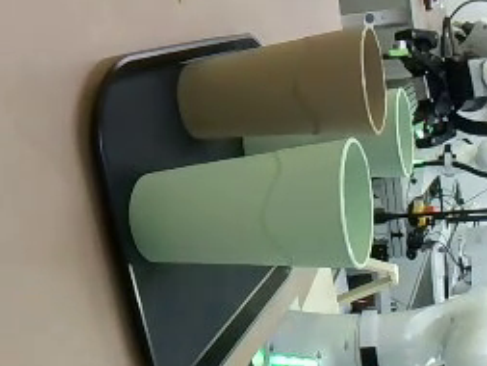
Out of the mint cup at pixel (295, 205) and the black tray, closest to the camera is the mint cup.
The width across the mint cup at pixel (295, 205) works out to 6.9 cm.
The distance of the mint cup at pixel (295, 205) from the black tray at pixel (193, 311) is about 21.8 cm.
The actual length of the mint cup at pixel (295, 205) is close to 16.7 cm.
